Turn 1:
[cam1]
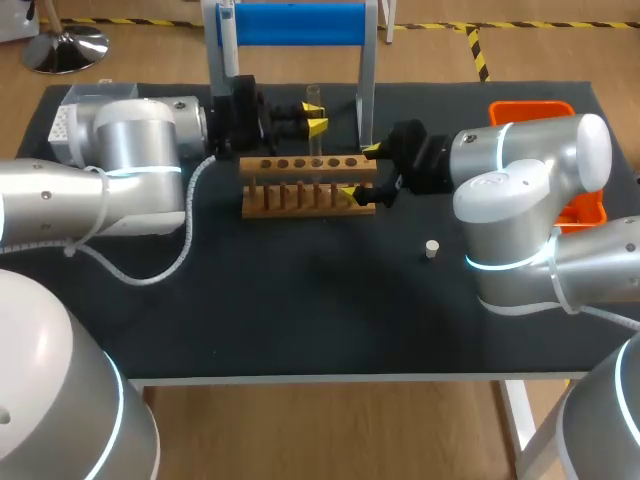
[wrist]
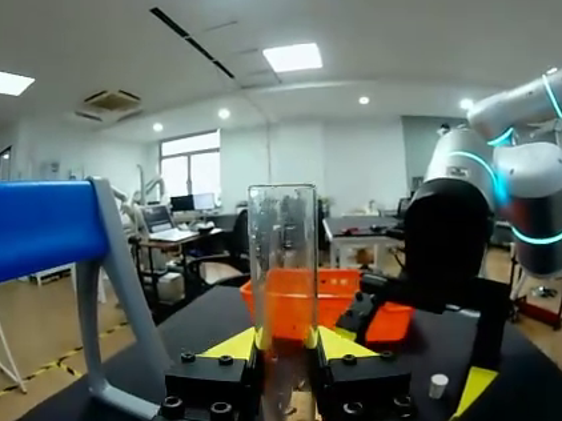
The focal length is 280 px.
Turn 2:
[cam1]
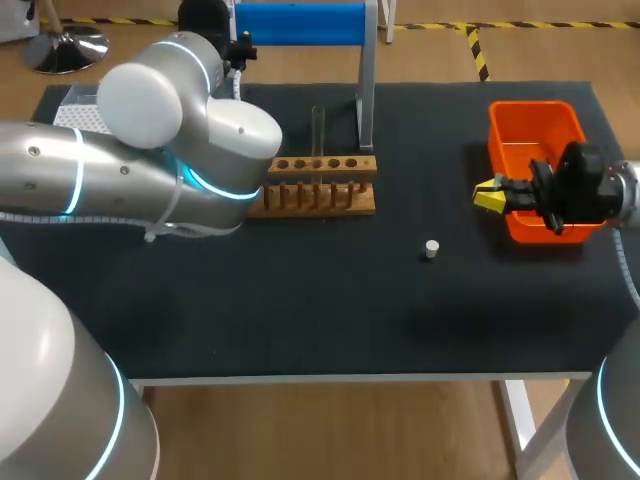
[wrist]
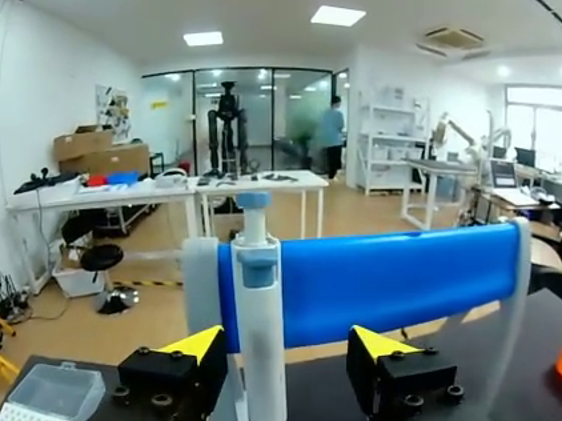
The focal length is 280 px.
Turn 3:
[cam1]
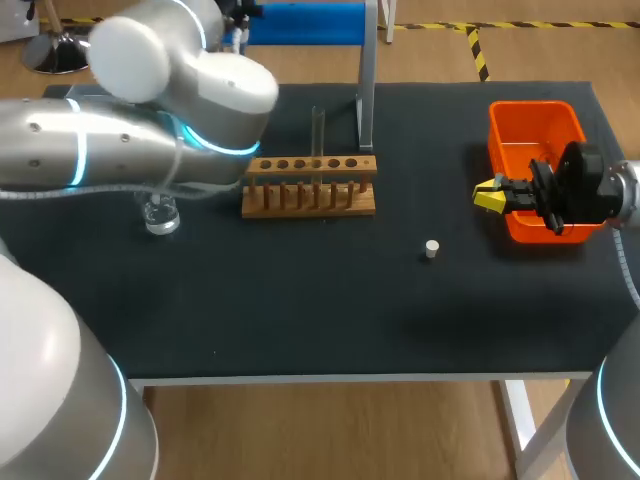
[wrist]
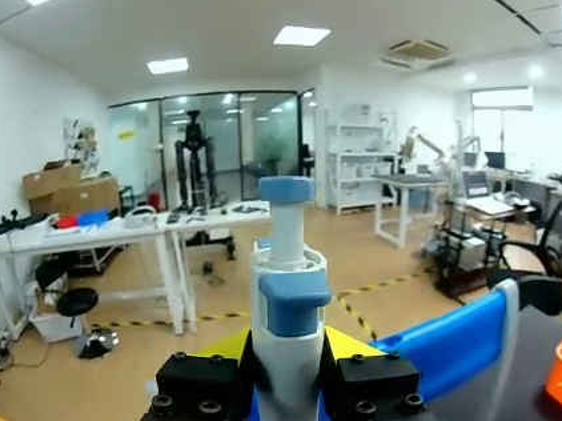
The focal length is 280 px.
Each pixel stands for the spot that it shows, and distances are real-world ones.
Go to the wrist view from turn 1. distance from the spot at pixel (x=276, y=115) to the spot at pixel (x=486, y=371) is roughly 5.22m
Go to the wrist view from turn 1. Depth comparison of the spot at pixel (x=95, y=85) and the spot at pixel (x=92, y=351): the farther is the spot at pixel (x=95, y=85).
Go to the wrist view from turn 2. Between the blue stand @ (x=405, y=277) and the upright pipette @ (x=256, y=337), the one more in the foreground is the upright pipette.
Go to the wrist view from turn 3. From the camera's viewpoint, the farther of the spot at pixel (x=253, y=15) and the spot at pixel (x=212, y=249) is the spot at pixel (x=212, y=249).
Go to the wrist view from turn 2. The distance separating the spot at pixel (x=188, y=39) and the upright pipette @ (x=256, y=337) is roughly 4.84m.
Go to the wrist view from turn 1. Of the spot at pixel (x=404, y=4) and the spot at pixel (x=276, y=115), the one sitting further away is the spot at pixel (x=276, y=115).
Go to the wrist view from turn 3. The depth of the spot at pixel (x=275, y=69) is 4.84m.
